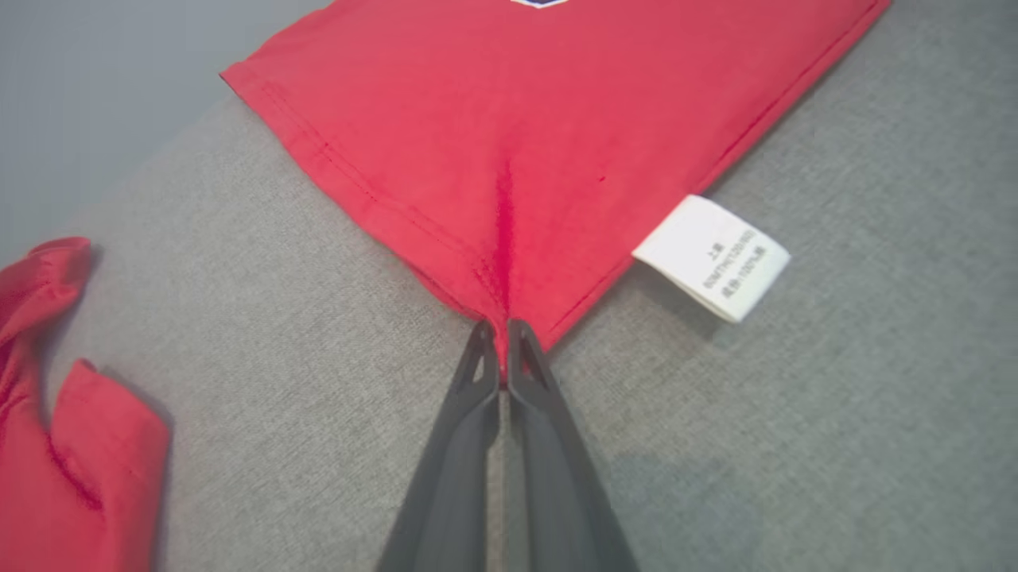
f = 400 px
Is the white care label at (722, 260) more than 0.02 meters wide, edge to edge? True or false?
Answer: True
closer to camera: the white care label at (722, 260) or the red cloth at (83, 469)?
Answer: The white care label, it seems.
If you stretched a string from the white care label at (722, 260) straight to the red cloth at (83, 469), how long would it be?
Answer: Estimated: 21.2 centimeters.
